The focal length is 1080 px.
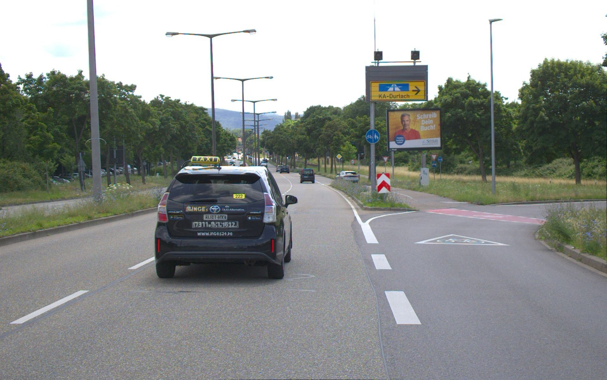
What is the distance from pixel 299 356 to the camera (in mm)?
8693

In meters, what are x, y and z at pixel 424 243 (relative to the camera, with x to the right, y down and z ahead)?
(2.51, 1.15, 22.10)

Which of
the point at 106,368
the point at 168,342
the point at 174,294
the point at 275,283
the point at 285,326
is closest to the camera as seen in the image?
the point at 106,368

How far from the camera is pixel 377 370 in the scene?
8.21 metres

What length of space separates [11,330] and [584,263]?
10.8 meters

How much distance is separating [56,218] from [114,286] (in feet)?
40.6

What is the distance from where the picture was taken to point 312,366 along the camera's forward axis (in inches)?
322

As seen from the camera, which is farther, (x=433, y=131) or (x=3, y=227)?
(x=433, y=131)

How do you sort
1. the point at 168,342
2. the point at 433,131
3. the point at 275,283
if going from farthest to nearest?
the point at 433,131 → the point at 275,283 → the point at 168,342

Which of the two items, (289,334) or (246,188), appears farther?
(246,188)

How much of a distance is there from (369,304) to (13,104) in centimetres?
5558

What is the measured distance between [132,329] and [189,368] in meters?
2.04

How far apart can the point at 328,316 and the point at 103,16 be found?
2401 centimetres

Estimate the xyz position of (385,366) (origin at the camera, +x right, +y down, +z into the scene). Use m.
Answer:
(0.65, 1.38, 8.36)

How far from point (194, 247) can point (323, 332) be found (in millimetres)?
4036

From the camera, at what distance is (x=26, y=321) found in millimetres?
10441

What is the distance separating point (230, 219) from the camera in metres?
13.6

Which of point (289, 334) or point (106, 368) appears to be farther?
point (289, 334)

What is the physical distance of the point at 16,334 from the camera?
31.7ft

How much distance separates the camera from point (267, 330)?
1006cm

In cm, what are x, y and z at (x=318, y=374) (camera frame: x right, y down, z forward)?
(13, 137, 797)

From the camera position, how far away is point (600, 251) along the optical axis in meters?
18.4

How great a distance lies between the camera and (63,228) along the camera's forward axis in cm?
2501
